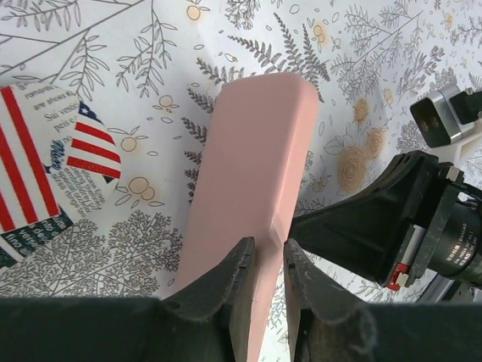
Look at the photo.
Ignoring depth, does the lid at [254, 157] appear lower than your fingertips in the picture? No.
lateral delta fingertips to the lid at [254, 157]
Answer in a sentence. The arm's lateral step to align the jaws with the lid at [254, 157] is 0.7 cm left.
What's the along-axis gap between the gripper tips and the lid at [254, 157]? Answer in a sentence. The gripper's remaining advance to be level with the lid at [254, 157] is 4.1 cm.
